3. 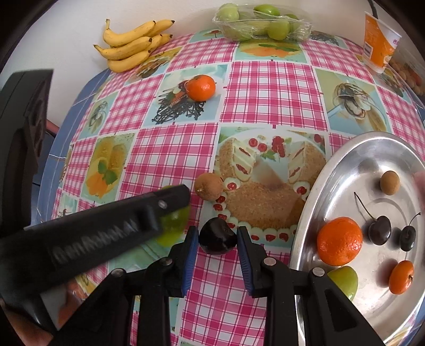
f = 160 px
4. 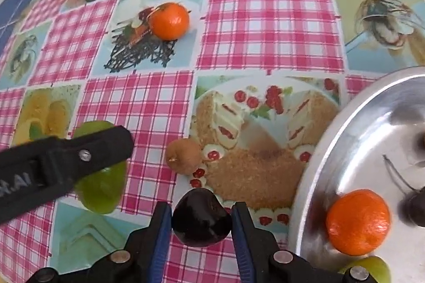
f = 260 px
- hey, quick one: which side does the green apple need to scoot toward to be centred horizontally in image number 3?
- Left.
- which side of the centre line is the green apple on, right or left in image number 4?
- Left.
